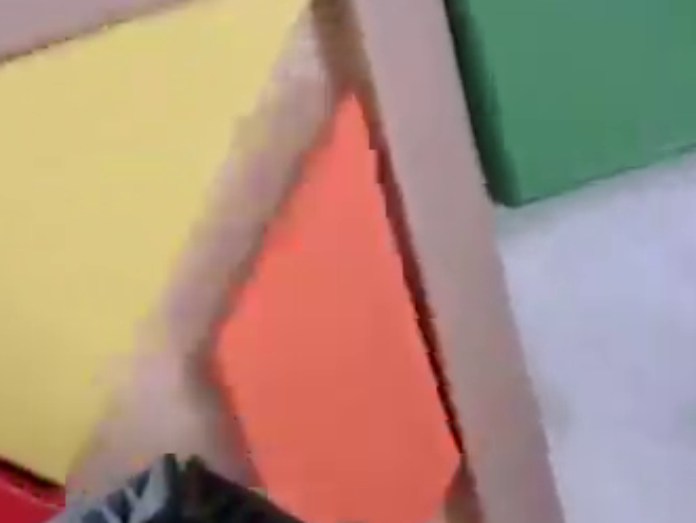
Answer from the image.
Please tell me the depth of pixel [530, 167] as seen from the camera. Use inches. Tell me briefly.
Approximately 4.5 inches.
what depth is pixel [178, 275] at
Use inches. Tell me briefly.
It's 4.3 inches away.
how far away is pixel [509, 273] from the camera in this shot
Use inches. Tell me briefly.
It's about 4.8 inches away.
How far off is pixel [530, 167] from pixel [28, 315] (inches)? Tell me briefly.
Approximately 2.3 inches.
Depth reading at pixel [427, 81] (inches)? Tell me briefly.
4.4 inches from the camera.
